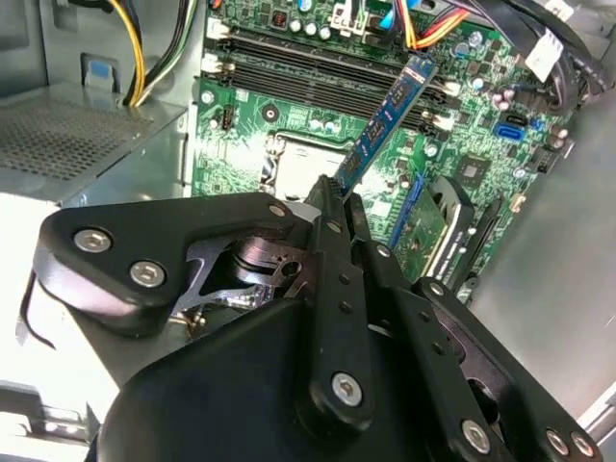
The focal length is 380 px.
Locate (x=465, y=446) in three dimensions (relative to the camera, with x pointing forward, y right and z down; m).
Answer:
(0.064, 0.027, 0.037)

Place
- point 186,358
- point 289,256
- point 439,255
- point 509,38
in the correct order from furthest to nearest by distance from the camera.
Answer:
point 439,255 > point 509,38 > point 289,256 > point 186,358

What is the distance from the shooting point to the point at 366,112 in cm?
25.3

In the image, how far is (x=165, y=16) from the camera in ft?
0.790

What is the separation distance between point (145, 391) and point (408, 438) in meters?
0.047

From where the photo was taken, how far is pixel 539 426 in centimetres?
8.1

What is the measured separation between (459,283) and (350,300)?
25.4 cm

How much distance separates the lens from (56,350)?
0.077 metres

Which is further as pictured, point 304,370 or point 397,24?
point 397,24

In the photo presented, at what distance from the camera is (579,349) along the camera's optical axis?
211 millimetres

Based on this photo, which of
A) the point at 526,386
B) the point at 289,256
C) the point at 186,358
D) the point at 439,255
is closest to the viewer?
the point at 186,358

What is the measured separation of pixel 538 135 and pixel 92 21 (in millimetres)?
304

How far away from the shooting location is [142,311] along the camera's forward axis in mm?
69

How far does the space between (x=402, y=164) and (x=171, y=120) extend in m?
0.159

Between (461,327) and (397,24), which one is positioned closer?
(461,327)

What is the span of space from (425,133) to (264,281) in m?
0.178

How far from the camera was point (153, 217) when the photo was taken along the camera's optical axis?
89mm

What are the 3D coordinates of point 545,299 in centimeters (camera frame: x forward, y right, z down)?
(24.6, 15.5, 4.7)

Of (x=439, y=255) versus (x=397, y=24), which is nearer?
(x=397, y=24)

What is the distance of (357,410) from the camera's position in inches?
2.48

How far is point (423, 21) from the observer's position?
0.225 m

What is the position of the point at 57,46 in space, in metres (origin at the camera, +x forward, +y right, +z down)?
(0.253, -0.168, -0.122)

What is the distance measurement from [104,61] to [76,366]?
0.822 feet
